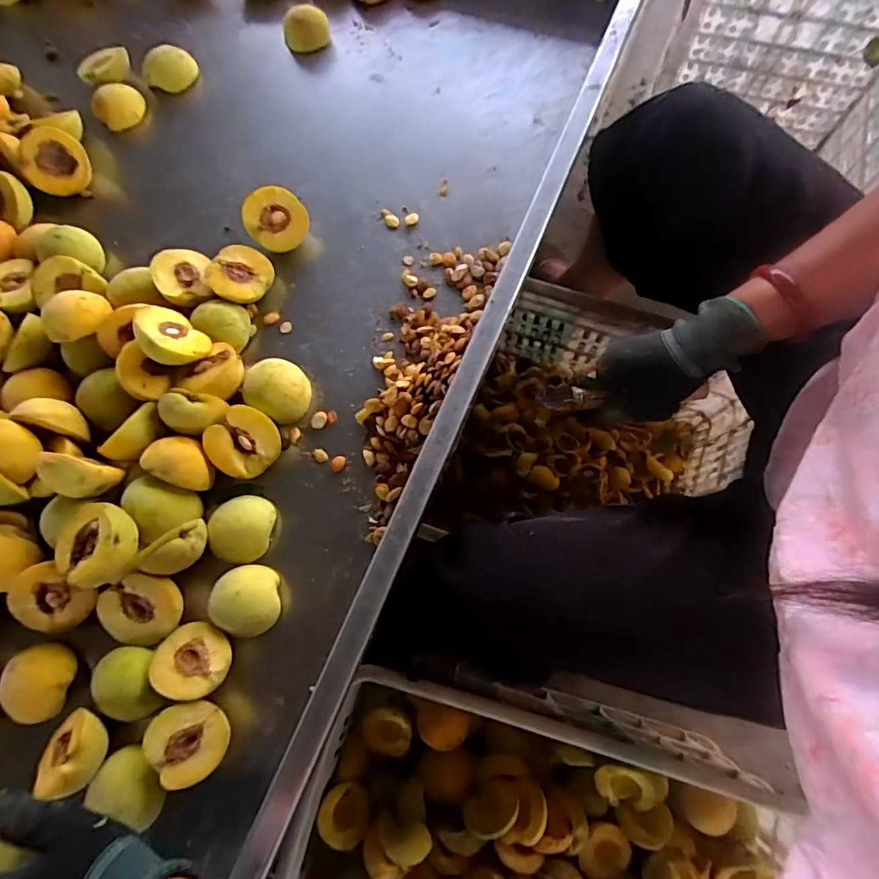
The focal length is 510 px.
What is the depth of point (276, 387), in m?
0.460
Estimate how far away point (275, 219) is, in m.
0.509
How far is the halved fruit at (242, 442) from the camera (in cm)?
45.8
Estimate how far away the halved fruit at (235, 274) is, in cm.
50.8
